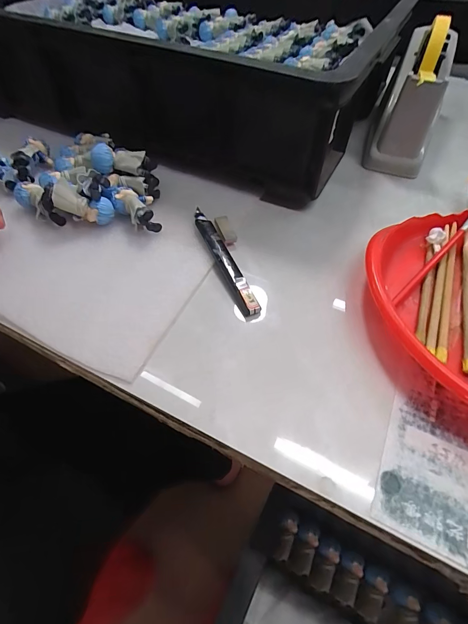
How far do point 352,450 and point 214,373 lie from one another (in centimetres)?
10.9

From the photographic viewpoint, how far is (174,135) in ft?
1.244

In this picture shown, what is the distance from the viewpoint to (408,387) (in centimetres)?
23.6

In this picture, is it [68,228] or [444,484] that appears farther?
[68,228]

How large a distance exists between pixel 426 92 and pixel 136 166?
315mm

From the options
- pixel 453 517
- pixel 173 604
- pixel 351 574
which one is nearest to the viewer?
pixel 453 517

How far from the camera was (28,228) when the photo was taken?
1.085 ft

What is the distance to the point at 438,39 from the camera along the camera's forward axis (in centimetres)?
36.0

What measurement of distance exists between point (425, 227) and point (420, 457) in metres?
0.224

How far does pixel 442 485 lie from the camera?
7.84 inches

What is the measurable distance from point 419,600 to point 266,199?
1.600ft

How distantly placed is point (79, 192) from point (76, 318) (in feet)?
0.455

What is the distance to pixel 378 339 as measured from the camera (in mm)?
260

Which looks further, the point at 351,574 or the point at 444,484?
the point at 351,574

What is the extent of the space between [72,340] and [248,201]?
0.783ft

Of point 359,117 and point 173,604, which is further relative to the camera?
point 173,604

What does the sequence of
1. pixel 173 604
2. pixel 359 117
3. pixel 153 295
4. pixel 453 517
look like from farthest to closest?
pixel 173 604 > pixel 359 117 > pixel 153 295 > pixel 453 517

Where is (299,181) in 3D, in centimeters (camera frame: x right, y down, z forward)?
(7.1, -14.1, 34.5)

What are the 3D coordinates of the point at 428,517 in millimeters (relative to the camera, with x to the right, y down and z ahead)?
(116, 123, 189)

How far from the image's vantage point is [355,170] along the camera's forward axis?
1.342 feet

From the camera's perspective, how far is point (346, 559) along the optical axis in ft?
1.215

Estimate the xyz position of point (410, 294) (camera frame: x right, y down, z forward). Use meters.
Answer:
(0.154, -0.015, 0.276)

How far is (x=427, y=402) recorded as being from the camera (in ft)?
0.756
